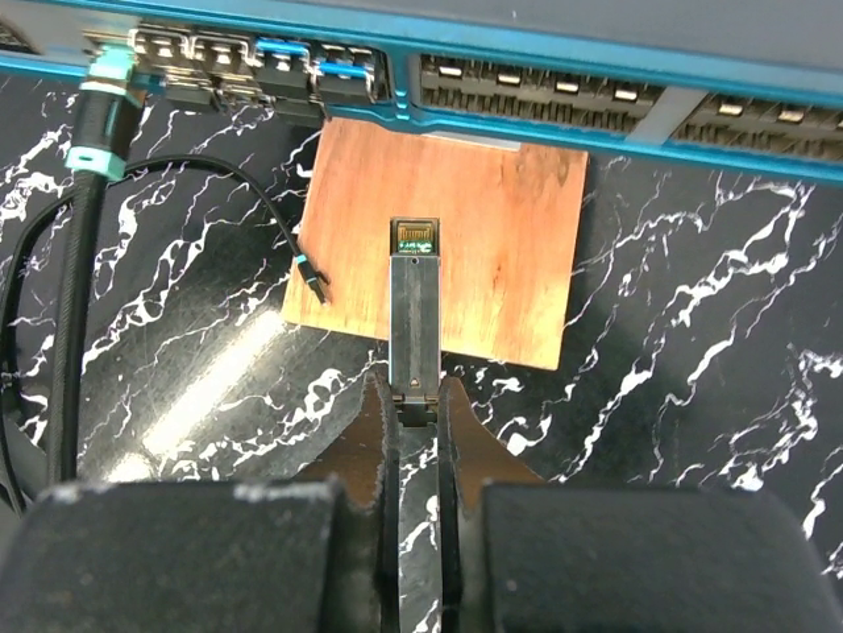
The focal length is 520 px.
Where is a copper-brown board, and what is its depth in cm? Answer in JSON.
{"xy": [505, 205], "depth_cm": 42.1}
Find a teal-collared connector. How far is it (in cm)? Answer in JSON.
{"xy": [109, 111], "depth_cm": 13.1}
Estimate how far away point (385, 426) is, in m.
0.107
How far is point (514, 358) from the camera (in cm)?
40.7
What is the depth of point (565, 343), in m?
0.422
